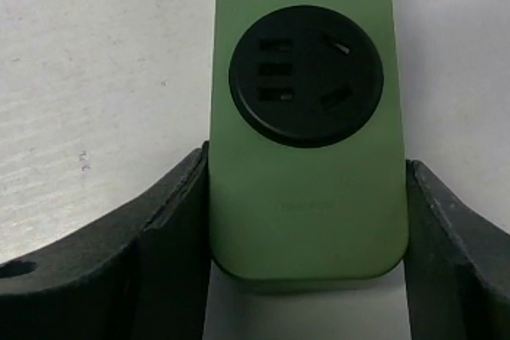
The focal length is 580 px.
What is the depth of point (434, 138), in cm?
17.0
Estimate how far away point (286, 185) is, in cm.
12.7
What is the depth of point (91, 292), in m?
0.066
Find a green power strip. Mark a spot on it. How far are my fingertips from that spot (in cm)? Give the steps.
Where the fingertips would meet: pixel (315, 170), depth ≈ 14.9 cm
Green power strip: pixel (302, 216), depth ≈ 12.5 cm
Forward = object depth − fingertip depth = 12.5 − 14.9 = -2.4 cm
Right of the fingertips ≈ -0.2 cm
Down from the fingertips ≈ 0.7 cm
Straight-line distance = √(forward² + right² + down²) = √((-2.4)² + (-0.2)² + 0.7²) = 2.5 cm
